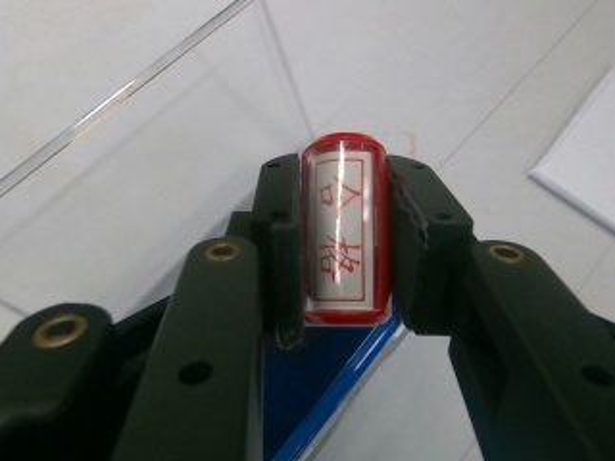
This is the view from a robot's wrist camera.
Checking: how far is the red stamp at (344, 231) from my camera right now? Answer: The red stamp at (344, 231) sits about 10.1 cm away.
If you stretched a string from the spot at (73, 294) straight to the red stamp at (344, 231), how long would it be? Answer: 16.1 cm
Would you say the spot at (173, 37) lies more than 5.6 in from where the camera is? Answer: yes
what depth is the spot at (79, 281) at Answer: I'd say 20.5 cm.
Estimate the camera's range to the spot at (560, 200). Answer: Estimated at 22.1 cm.
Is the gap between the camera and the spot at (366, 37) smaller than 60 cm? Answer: yes
